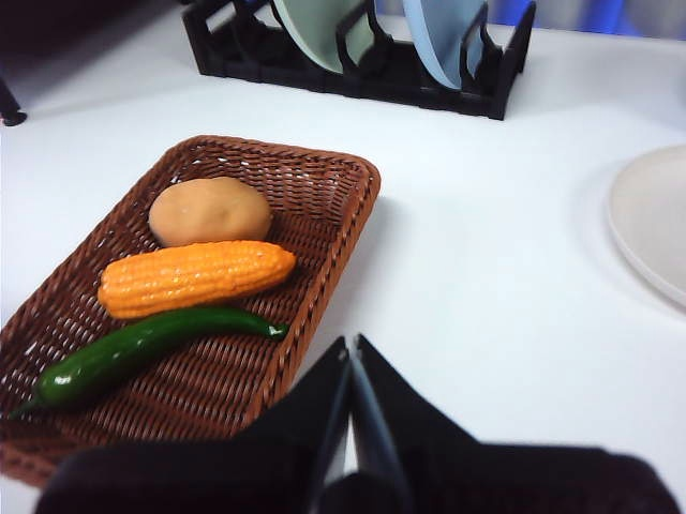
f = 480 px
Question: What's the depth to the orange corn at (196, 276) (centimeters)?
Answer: The distance from the camera to the orange corn at (196, 276) is 34.1 cm.

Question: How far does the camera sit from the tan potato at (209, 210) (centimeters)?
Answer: The estimated depth of the tan potato at (209, 210) from the camera is 35.9 cm.

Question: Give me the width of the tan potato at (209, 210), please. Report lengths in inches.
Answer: The estimated width of the tan potato at (209, 210) is 1.9 in.

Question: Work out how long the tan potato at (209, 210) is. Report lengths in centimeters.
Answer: Judging from the image, the tan potato at (209, 210) is about 9.0 cm long.

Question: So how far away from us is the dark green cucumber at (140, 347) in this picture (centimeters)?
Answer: From the viewpoint of this photo, the dark green cucumber at (140, 347) is 32.2 cm away.

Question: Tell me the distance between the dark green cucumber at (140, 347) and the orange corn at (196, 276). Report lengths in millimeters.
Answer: The 3D distance between the dark green cucumber at (140, 347) and the orange corn at (196, 276) comes to 58 mm.

